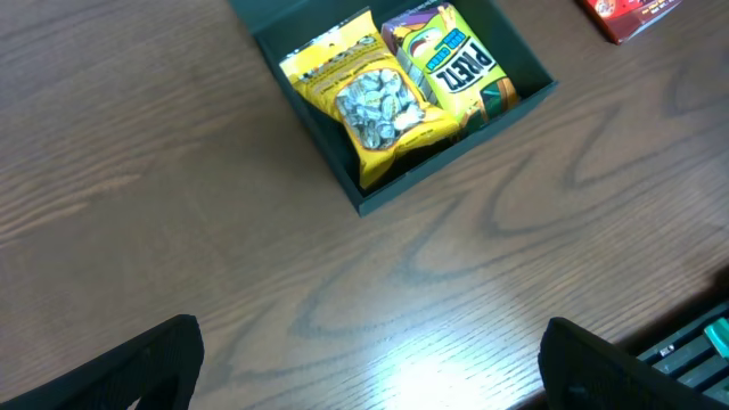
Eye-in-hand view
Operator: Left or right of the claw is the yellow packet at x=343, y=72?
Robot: Left.
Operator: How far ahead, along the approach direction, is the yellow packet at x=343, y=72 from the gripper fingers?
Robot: 30.6 centimeters.
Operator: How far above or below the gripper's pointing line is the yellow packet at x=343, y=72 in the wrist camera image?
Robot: Up by 3.1 centimeters.
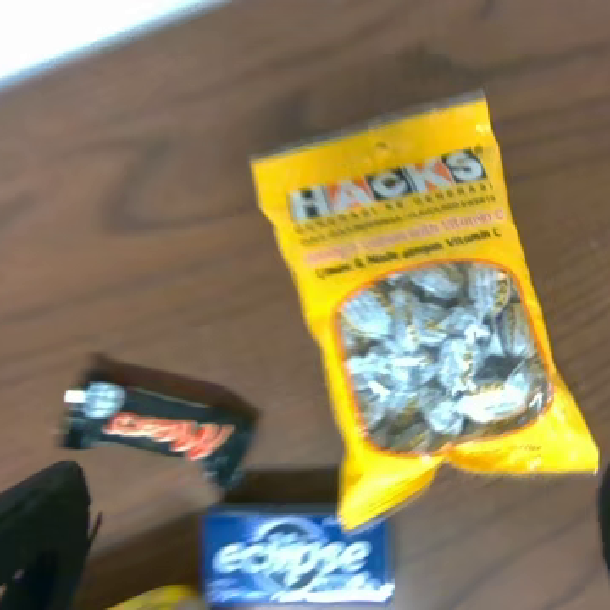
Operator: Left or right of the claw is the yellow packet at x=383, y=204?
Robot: Right.
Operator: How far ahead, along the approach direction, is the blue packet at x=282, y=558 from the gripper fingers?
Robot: 8.8 centimeters.
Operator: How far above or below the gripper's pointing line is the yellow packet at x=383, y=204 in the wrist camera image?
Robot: Up by 1.0 centimeters.
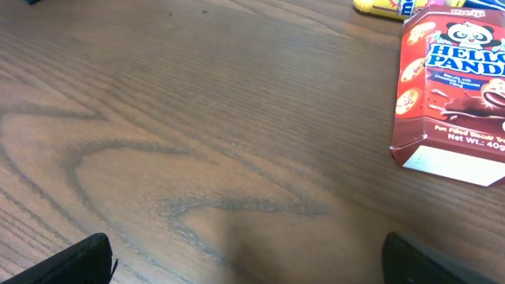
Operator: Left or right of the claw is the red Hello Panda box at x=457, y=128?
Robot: Right.
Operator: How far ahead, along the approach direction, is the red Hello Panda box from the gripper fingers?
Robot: 9.2 centimeters.
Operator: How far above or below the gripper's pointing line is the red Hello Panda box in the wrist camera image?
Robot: Up by 1.3 centimeters.
